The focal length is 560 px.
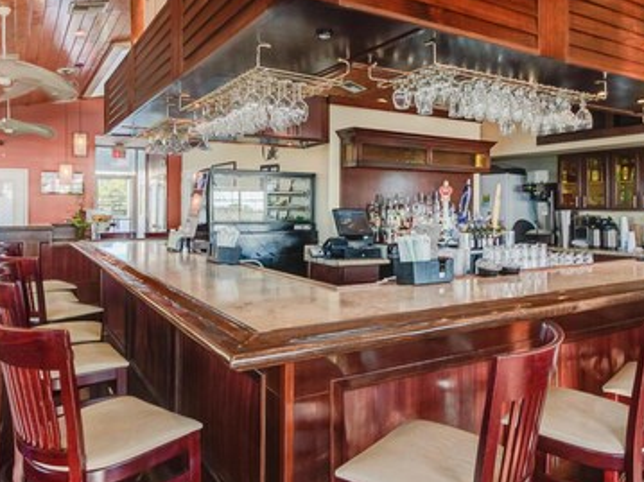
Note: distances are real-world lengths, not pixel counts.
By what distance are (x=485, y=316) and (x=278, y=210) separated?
4.82m

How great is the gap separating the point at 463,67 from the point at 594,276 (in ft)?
3.84

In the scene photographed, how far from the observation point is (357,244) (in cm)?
464

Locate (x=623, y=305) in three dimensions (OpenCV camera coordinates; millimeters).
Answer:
(1403, 297, 2557)

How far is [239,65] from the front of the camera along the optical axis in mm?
2742

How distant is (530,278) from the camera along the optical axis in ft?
8.51

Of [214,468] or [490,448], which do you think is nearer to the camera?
[490,448]

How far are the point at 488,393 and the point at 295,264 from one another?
5210mm

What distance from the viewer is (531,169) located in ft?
25.2

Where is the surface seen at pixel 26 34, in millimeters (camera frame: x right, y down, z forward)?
(-3161, -2227, 6123)

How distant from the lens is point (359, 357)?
186 cm

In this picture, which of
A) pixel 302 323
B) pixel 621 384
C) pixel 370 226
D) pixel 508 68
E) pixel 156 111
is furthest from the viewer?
pixel 370 226

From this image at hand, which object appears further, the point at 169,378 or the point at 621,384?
the point at 169,378

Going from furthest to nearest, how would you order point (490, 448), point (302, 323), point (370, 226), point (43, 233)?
point (43, 233) > point (370, 226) > point (302, 323) > point (490, 448)

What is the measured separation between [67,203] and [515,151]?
28.9 feet

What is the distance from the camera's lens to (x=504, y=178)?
292 inches

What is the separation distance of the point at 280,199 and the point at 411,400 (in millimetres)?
4680

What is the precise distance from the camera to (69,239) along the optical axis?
25.4 ft

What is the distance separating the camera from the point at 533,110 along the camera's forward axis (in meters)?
3.08

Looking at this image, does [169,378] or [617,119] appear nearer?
[169,378]

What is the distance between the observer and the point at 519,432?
1.39 meters

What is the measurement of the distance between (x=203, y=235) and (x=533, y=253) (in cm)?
242

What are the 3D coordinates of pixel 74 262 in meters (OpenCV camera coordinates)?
(-3.18, 0.26, 7.51)
